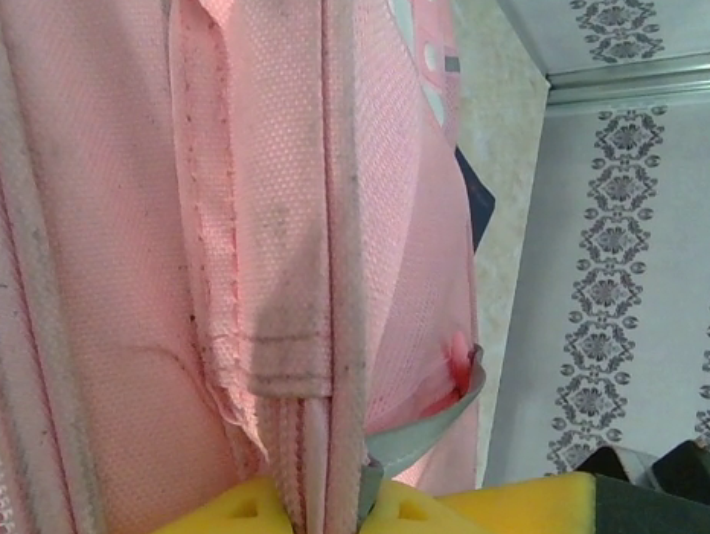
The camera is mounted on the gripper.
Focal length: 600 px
Tell me the distance between the camera and point (662, 340). (Unit: centimeters) 62.3 cm
How far away from the viewer does point (271, 81) sit, in centimeters? 8.8 cm
Please determine whether point (613, 32) is closer to the camera than point (69, 252). (yes/no) no
How much distance lies between point (271, 81) and point (694, 376), point to point, in centimeters? 63.2 cm
Is the separation between point (694, 376) and the camera under 100 cm? (yes/no) yes
